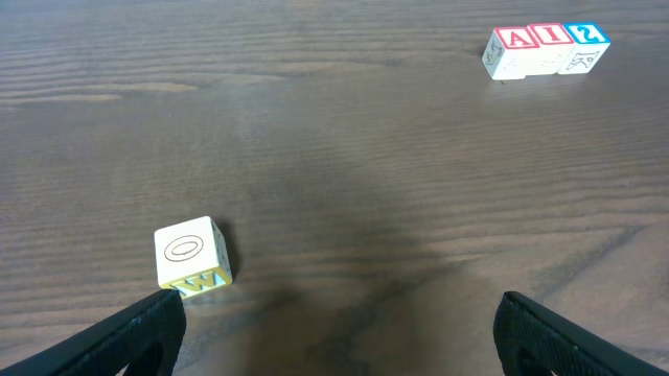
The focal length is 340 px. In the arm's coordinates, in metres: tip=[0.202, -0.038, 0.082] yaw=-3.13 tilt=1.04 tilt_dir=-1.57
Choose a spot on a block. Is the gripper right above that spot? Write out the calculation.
Block: at (191, 252)
Going straight down, the gripper lands at: (331, 355)
Gap right in the picture ≈ -0.071 m
Gap up in the picture ≈ 0.042 m
Picture right, in the arm's axes = (cos(yaw), sin(yaw)) = (cos(-3.13), sin(-3.13)) = (-1.000, -0.012)
Picture up, in the arm's axes = (-sin(yaw), cos(yaw)) = (0.012, -1.000)
Move = gap right × picture right + gap up × picture up = -0.071 × (-1.000, -0.012) + 0.042 × (0.012, -1.000) = (0.072, -0.041) m
Goal = tip + move = (0.202, -0.038) + (0.072, -0.041) = (0.274, -0.079) m
Distance to move = √(0.072² + (-0.041)²) = 0.083 m
Lined up (within 0.02 m)? 0.083 ≥ 0.02, so no
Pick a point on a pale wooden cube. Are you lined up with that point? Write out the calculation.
Pale wooden cube: at (512, 50)
Going straight down, the gripper lands at: (331, 355)
Gap right in the picture ≈ 0.140 m
Gap up in the picture ≈ 0.215 m
Picture right, in the arm's axes = (cos(yaw), sin(yaw)) = (cos(-3.13), sin(-3.13)) = (-1.000, -0.012)
Picture up, in the arm's axes = (-sin(yaw), cos(yaw)) = (0.012, -1.000)
Move = gap right × picture right + gap up × picture up = 0.140 × (-1.000, -0.012) + 0.215 × (0.012, -1.000) = (-0.137, -0.217) m
Goal = tip + move = (0.202, -0.038) + (-0.137, -0.217) = (0.065, -0.255) m
Distance to move = √((-0.137)² + (-0.217)²) = 0.257 m
Lined up (within 0.02 m)? 0.257 ≥ 0.02, so no
